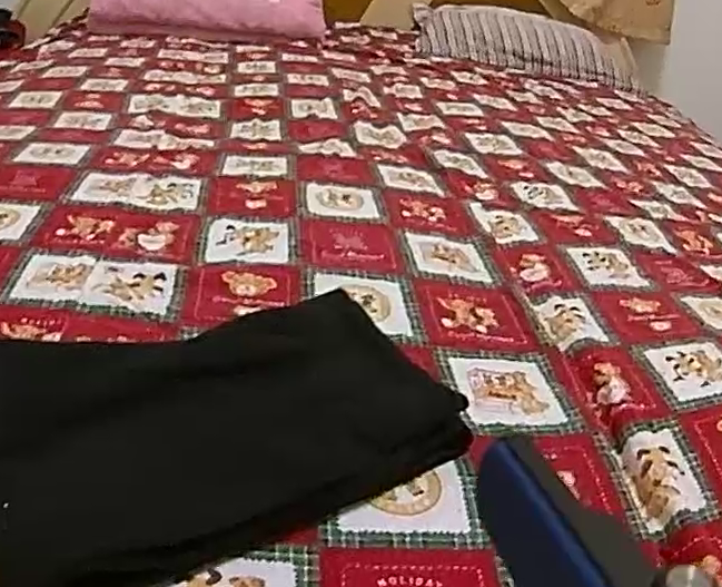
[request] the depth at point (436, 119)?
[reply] 1097 millimetres
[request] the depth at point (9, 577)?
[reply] 252 millimetres
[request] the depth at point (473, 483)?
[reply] 390 millimetres
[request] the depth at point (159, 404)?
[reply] 358 millimetres
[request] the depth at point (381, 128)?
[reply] 999 millimetres
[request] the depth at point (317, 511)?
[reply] 342 millimetres
